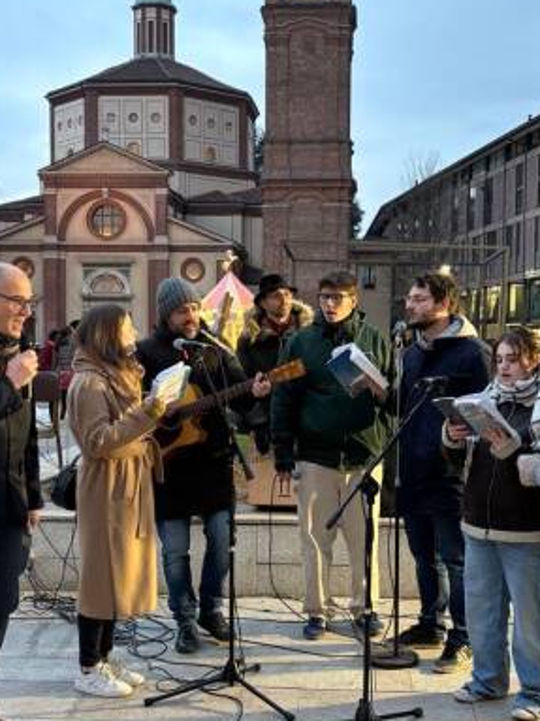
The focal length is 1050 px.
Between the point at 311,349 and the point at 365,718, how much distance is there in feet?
7.01

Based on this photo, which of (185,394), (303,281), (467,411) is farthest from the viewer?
(303,281)

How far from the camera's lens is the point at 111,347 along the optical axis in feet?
16.0

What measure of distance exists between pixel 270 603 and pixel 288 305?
6.61 ft

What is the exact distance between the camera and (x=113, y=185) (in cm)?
5610

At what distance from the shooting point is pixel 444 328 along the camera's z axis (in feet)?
18.5

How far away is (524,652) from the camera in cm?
478

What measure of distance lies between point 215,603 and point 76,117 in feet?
226

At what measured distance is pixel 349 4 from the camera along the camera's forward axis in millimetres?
45222

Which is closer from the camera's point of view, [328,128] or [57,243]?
[328,128]

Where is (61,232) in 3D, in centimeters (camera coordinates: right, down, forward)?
(-1109, -678, 5613)

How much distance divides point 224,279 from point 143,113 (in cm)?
5954

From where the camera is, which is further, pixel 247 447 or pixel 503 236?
pixel 503 236

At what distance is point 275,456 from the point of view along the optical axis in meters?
5.88

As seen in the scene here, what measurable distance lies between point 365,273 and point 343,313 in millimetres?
45903

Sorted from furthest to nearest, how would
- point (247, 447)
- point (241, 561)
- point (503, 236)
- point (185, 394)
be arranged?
point (503, 236) > point (247, 447) > point (241, 561) > point (185, 394)

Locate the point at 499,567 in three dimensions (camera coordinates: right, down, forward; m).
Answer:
(1.08, 0.98, 4.88)

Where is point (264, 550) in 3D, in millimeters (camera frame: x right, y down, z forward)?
(-37, 1263, 6901)

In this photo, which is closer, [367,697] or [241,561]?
[367,697]

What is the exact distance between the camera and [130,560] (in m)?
4.87

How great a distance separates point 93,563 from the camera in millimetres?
4854

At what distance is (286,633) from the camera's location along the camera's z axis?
6096mm

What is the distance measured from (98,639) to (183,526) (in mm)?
821
